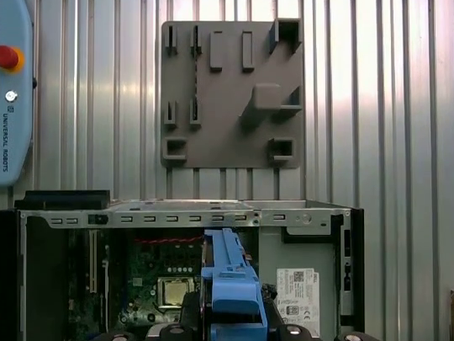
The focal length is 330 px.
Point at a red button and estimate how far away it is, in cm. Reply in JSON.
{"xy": [5, 57], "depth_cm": 43.3}
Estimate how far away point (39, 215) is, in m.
0.323
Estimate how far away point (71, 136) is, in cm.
49.1
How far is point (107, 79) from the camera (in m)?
0.494
